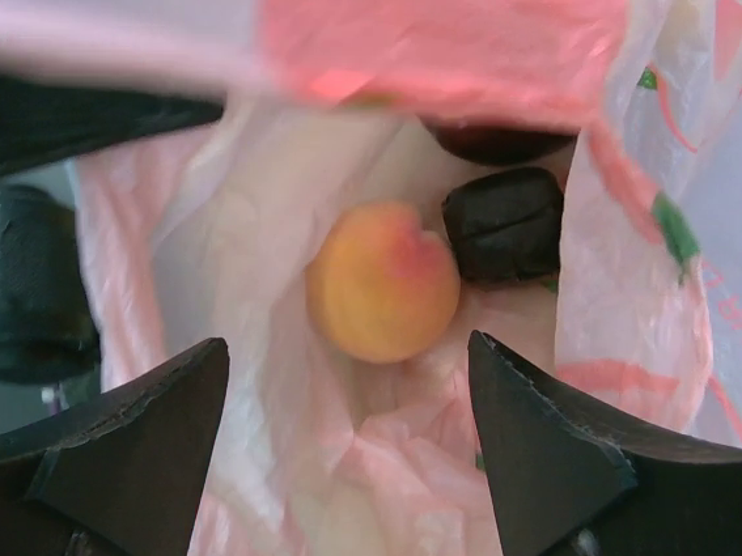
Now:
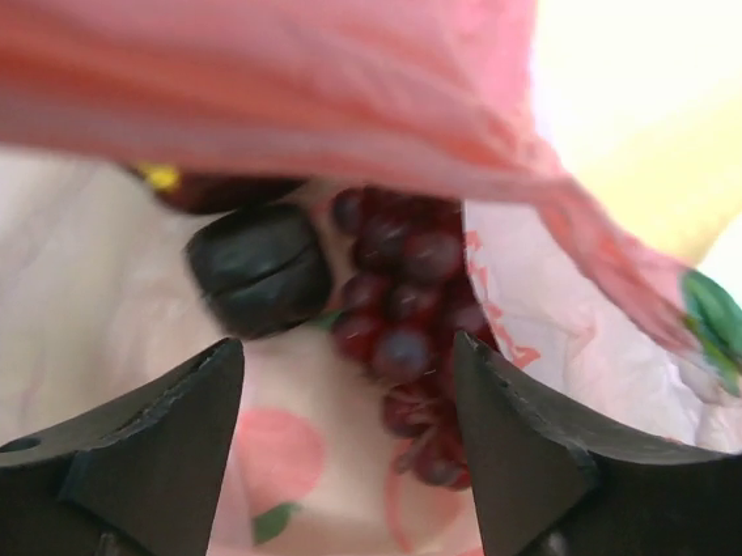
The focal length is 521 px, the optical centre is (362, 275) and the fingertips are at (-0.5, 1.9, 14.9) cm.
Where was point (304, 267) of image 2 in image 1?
[542, 222]
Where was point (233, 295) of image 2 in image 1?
[481, 239]
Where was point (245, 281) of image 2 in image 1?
[490, 229]
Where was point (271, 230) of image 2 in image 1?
[517, 189]
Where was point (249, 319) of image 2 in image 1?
[491, 263]
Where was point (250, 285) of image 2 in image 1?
[494, 233]
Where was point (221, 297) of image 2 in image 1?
[471, 241]
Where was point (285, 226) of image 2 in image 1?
[531, 186]
